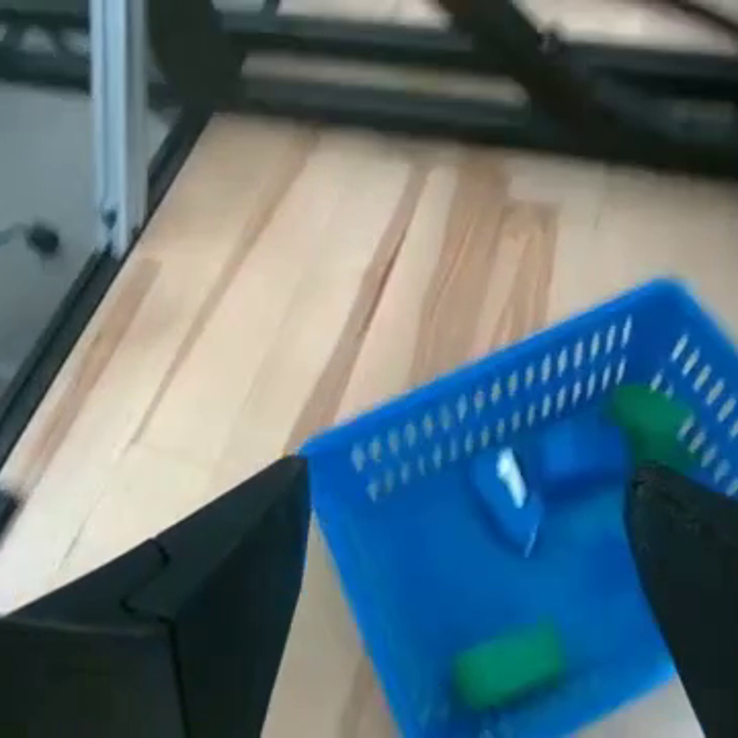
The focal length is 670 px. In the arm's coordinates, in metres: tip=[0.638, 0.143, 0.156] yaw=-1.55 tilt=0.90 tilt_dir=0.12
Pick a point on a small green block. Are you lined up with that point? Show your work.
Small green block: pixel (503, 669)
Where the gripper would land, going straight down: (487, 643)
Error right in the image ≈ 0.005 m
Error up in the image ≈ -0.012 m
Image right, in the arm's axes = (cos(yaw), sin(yaw)) = (cos(-1.55), sin(-1.55)) = (0.021, -1.000)
Image up, in the arm's axes = (-sin(yaw), cos(yaw)) = (1.000, 0.021)
Move = error right · image right + error up · image up = 0.005 · (0.021, -1.000) + (-0.012) · (1.000, 0.021) = (-0.012, -0.005) m
Target = tip + move = (0.638, 0.143) + (-0.012, -0.005) = (0.626, 0.138) m
Distance to move = √((-0.012)² + (-0.005)²) = 0.013 m
Lined up (within 0.02 m)? 0.013 < 0.02, so yes
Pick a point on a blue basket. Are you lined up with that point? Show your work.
Blue basket: pixel (439, 587)
Where the gripper would land, going straight down: (487, 643)
Error right in the image ≈ -0.018 m
Error up in the image ≈ 0.020 m
Image right, in the arm's axes = (cos(yaw), sin(yaw)) = (cos(-1.55), sin(-1.55)) = (0.021, -1.000)
Image up, in the arm's axes = (-sin(yaw), cos(yaw)) = (1.000, 0.021)
Move = error right · image right + error up · image up = -0.018 · (0.021, -1.000) + 0.020 · (1.000, 0.021) = (0.020, 0.018) m
Target = tip + move = (0.638, 0.143) + (0.020, 0.018) = (0.658, 0.161) m
Distance to move = √(0.020² + 0.018²) = 0.027 m
Lined up (within 0.02 m)? 0.027 ≥ 0.02, so no
